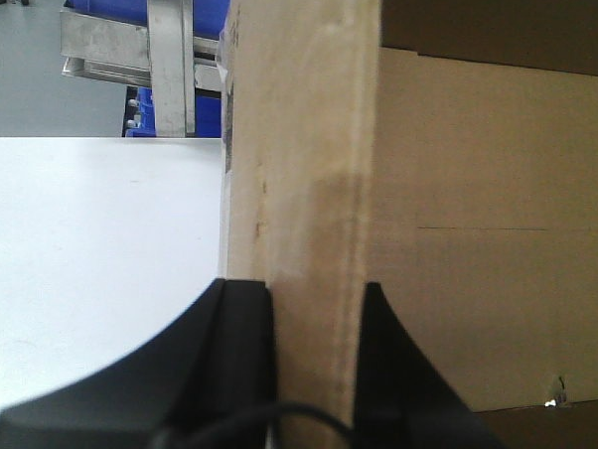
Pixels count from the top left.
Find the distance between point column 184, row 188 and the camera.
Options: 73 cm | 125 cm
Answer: 73 cm
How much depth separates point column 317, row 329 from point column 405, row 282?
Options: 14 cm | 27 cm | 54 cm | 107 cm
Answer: 27 cm
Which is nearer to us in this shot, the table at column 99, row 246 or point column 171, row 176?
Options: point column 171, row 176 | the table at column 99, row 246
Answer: the table at column 99, row 246
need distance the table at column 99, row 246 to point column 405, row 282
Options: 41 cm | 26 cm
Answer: 41 cm
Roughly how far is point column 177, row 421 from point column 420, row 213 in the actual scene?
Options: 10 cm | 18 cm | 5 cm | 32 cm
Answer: 32 cm
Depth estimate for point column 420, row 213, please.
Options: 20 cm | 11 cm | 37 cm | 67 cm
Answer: 37 cm
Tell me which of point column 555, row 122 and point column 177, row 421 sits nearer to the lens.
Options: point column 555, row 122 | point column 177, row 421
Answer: point column 177, row 421
